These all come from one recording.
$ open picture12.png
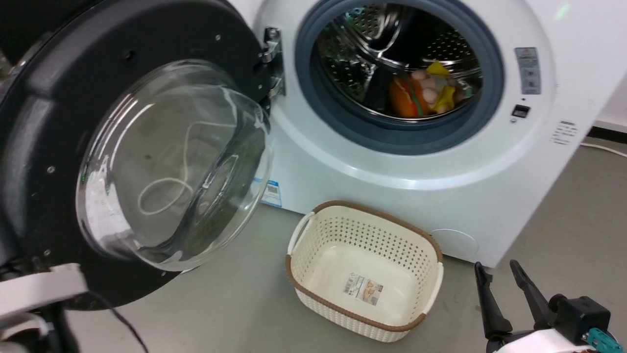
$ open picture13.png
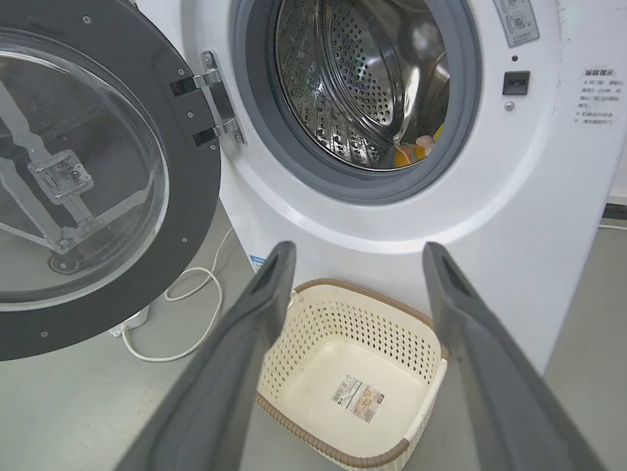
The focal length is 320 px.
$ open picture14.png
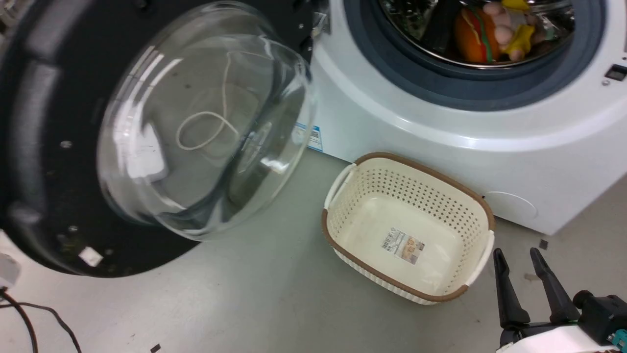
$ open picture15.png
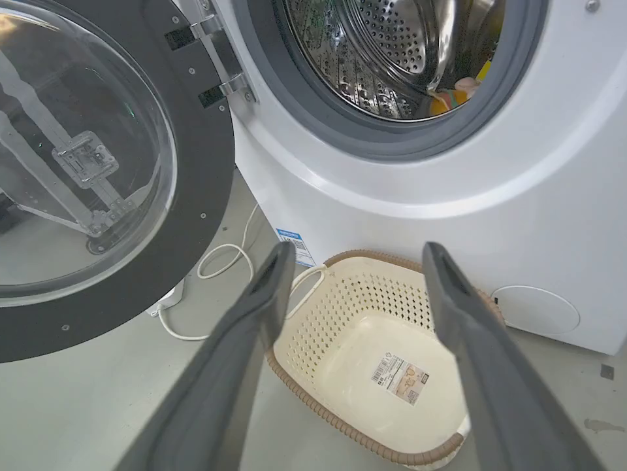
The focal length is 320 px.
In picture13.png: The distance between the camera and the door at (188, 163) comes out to 49.7 centimetres.
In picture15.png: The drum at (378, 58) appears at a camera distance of 65.3 centimetres.
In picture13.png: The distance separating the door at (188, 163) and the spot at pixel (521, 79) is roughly 44.2 centimetres.
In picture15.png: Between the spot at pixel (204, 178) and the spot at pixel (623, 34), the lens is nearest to the spot at pixel (623, 34).
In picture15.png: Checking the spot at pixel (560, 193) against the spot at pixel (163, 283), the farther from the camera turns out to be the spot at pixel (163, 283).
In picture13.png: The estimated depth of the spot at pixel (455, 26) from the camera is 28.5 centimetres.
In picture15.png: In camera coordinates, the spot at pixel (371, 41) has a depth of 63.6 centimetres.
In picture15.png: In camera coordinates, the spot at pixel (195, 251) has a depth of 49.0 centimetres.
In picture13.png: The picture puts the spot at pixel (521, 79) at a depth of 27.8 centimetres.
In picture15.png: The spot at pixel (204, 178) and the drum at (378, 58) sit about 44.8 centimetres from each other.
